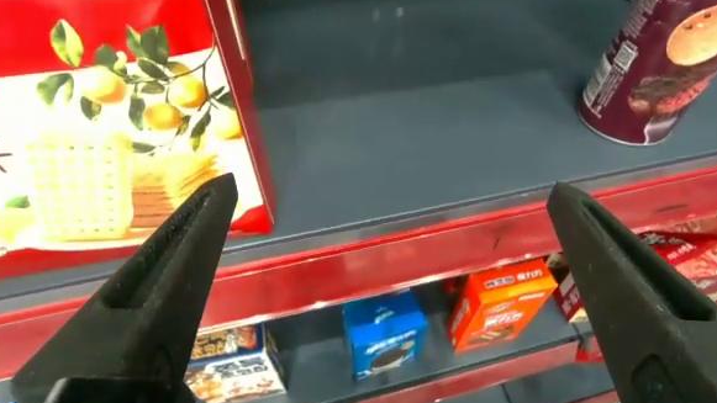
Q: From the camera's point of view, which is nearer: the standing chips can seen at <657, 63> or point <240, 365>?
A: the standing chips can seen at <657, 63>
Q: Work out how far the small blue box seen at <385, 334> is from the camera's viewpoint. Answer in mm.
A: around 491 mm
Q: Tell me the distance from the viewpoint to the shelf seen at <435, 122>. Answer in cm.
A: around 30.6 cm
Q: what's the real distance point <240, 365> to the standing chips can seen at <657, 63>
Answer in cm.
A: around 47.6 cm
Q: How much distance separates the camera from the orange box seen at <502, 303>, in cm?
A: around 49.4 cm
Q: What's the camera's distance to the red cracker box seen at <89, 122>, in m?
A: around 0.164 m
